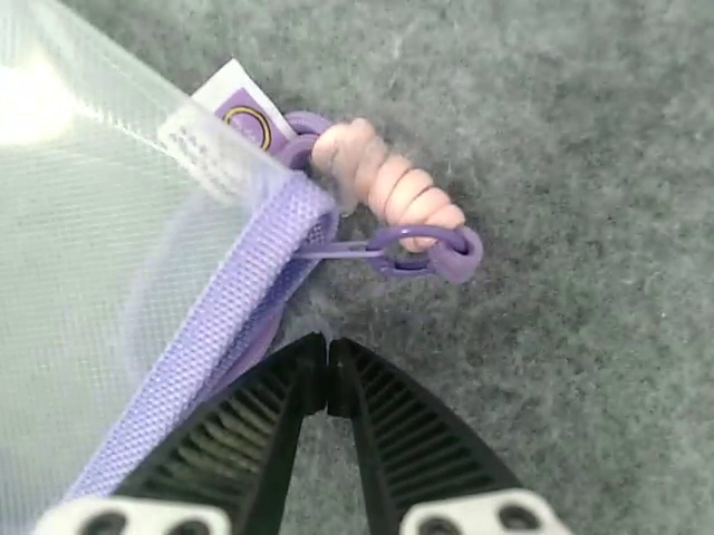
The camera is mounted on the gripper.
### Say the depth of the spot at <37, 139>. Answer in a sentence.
The spot at <37, 139> has a depth from the camera of 14.0 centimetres.

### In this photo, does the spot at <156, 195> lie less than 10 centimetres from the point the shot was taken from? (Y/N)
N

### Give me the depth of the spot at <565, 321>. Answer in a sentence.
From the lens, the spot at <565, 321> is about 13.8 centimetres away.

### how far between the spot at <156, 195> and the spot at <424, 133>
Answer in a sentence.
Between the spot at <156, 195> and the spot at <424, 133>, the distance is 7.6 centimetres.

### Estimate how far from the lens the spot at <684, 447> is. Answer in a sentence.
The scene depth at the spot at <684, 447> is 13.4 centimetres.

